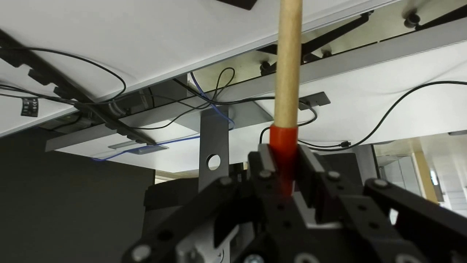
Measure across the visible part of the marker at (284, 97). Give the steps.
Actual size ≈ 1.3 cm
Opposite edges: (275, 97), (298, 98)
Apparent size = √((298 − 275)² + (98 − 97)²) = 23 px
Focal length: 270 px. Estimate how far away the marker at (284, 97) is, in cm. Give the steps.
Distance from the camera = focal length × actual size ÷ apparent size = 270 × 1.3 ÷ 23 = 15.3 cm
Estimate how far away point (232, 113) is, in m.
0.67
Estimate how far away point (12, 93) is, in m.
0.56
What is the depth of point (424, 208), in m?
0.10
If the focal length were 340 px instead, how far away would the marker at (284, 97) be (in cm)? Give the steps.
Distance from the camera = focal length × actual size ÷ apparent size = 340 × 1.3 ÷ 23 = 19.2 cm
